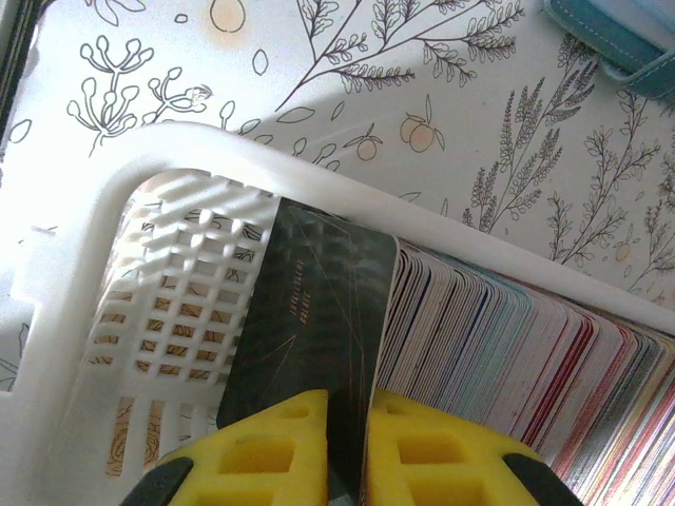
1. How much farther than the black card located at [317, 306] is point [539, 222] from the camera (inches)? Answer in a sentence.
From the viewpoint, point [539, 222] is farther than the black card located at [317, 306] by approximately 3.2 inches.
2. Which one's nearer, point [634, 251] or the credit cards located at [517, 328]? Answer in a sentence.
Comparing how far point [634, 251] and the credit cards located at [517, 328] are from the camera, the nearer is the credit cards located at [517, 328].
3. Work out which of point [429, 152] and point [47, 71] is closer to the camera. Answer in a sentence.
Between point [429, 152] and point [47, 71], the one more in the foreground is point [47, 71].
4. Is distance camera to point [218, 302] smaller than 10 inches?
yes
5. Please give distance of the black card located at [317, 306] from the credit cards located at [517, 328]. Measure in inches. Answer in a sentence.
The segment joining the black card located at [317, 306] and the credit cards located at [517, 328] has a length of 2.0 inches.
